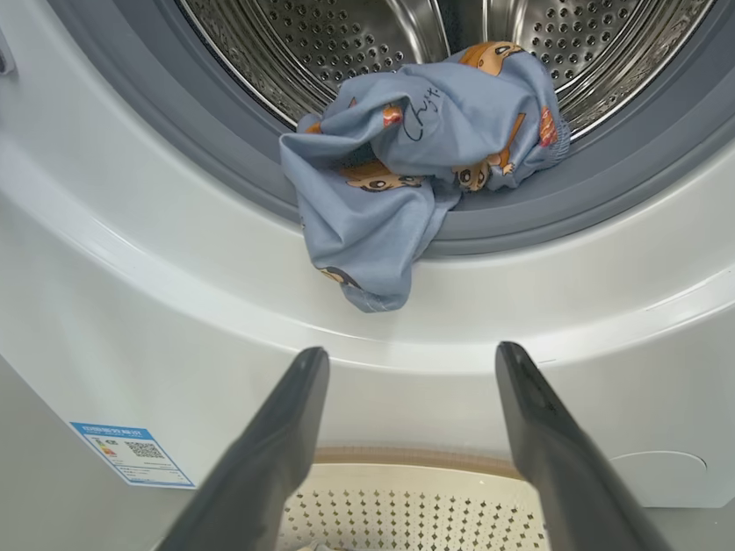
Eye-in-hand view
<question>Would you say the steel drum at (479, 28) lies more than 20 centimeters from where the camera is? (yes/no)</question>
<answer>yes</answer>
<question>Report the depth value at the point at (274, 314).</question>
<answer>26.2 centimeters</answer>
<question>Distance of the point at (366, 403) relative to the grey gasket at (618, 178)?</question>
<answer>20.3 centimeters</answer>
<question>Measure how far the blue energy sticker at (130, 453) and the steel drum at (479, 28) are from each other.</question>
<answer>50.6 centimeters</answer>
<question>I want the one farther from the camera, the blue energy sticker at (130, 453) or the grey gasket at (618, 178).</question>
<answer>the blue energy sticker</answer>
